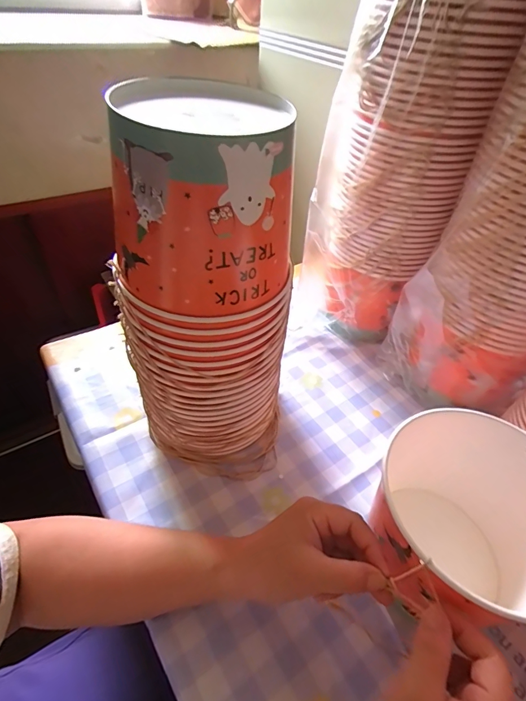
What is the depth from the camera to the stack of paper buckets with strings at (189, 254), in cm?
37.6
